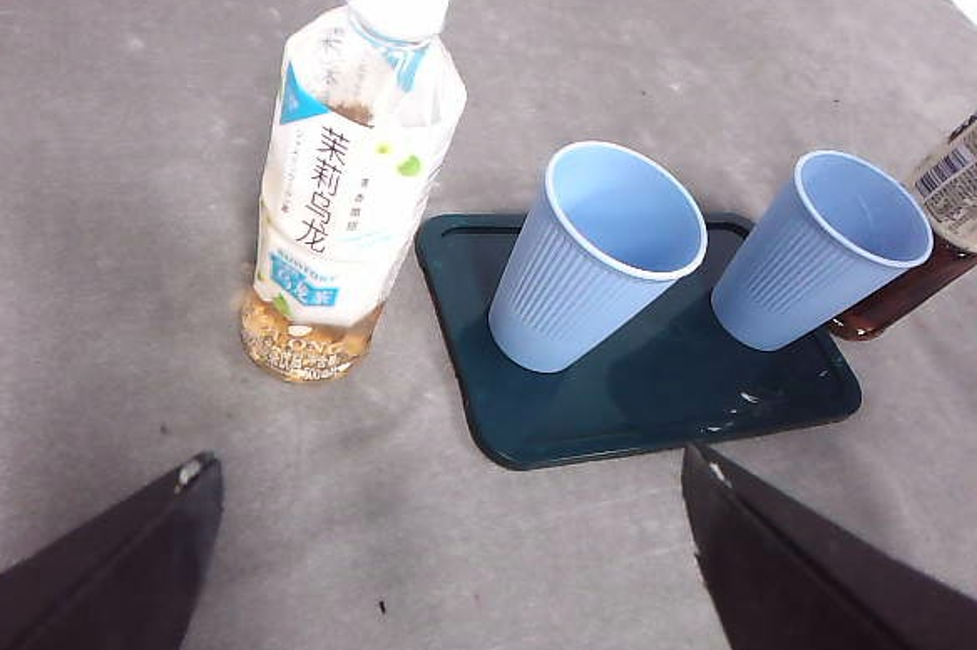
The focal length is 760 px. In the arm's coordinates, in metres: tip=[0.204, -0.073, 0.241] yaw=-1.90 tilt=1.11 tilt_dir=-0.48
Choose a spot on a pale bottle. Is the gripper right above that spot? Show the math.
Pale bottle: at (345, 171)
Going straight down, the gripper lands: below the image
Gap right in the image: about -0.021 m
Gap up in the image: about 0.138 m
Image right, in the arm's axes = (cos(yaw), sin(yaw)) = (cos(-1.90), sin(-1.90)) = (-0.323, -0.946)
Image up, in the arm's axes = (-sin(yaw), cos(yaw)) = (0.946, -0.323)
Move = gap right * image right + gap up * image up = -0.021 * (-0.323, -0.946) + 0.138 * (0.946, -0.323) = (0.137, -0.025) m
Goal = tip + move = (0.204, -0.073) + (0.137, -0.025) = (0.341, -0.098) m
Distance to move = sqrt(0.137^2 + (-0.025)^2) = 0.139 m
Lined up (within 0.02 m)? 0.139 >= 0.02, so no
